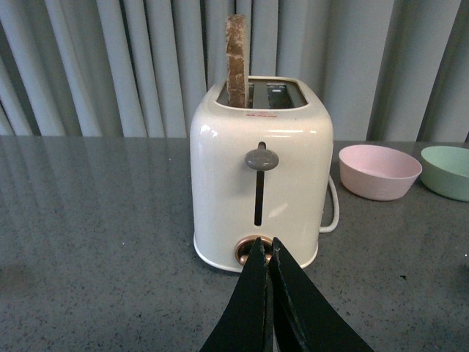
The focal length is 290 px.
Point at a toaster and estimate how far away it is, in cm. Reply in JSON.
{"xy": [261, 157], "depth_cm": 20.1}
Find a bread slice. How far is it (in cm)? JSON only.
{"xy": [237, 25], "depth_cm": 27.1}
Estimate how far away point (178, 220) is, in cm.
38.1
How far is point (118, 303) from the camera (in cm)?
26.8
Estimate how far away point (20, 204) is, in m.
0.415
